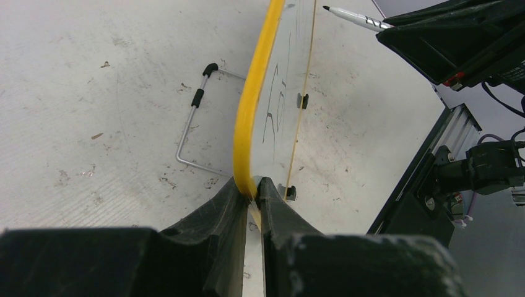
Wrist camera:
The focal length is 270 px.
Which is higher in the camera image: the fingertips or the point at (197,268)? In the camera image, the fingertips appear higher than the point at (197,268).
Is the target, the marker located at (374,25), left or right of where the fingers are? Going by the photo, right.
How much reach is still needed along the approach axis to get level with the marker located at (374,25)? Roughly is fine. 19 centimeters more.
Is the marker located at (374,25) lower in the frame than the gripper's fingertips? No.
